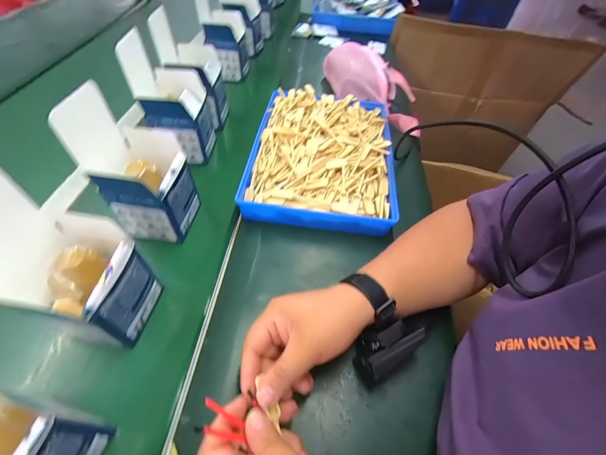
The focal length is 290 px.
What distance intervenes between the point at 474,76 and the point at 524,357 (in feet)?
3.46

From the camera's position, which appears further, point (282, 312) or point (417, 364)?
point (417, 364)

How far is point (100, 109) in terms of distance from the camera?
0.34 meters

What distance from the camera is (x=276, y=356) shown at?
0.939 ft

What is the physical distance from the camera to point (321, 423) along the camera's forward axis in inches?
11.37

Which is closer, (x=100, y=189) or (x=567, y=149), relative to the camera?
(x=100, y=189)

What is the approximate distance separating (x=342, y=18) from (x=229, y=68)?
435mm

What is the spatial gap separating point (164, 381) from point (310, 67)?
72.8 cm

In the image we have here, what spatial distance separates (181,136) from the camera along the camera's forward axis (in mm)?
462

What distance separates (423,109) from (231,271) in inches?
37.45

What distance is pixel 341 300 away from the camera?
0.28 metres

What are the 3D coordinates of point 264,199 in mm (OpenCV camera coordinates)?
(-59, -44, 442)

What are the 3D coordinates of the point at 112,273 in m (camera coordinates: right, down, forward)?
(-0.181, 0.044, 0.274)

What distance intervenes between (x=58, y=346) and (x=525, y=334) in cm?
44.3

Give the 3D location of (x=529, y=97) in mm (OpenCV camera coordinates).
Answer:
(785, -451, 1001)

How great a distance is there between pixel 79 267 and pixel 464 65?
44.16 inches

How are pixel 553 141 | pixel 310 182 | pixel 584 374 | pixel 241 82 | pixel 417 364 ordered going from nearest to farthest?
pixel 584 374, pixel 417 364, pixel 310 182, pixel 241 82, pixel 553 141

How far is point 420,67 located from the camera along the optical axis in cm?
93.5

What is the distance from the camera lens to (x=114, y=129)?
35.6 cm

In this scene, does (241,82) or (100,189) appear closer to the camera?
(100,189)

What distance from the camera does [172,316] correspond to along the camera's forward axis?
1.387ft

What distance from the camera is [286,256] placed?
396 millimetres

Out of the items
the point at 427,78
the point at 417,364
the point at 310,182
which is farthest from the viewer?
the point at 427,78
